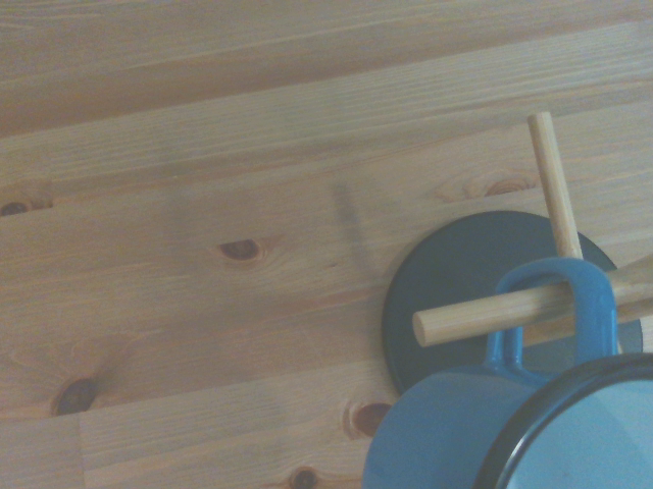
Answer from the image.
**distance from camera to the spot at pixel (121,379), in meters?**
0.396 meters.

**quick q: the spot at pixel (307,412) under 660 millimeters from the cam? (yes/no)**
Yes.

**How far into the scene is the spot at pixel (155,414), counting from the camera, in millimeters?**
391 millimeters.

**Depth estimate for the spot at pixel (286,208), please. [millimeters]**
413 millimeters.

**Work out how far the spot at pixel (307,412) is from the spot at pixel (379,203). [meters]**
0.143 meters.

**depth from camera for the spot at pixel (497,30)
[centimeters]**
42.9 centimeters.

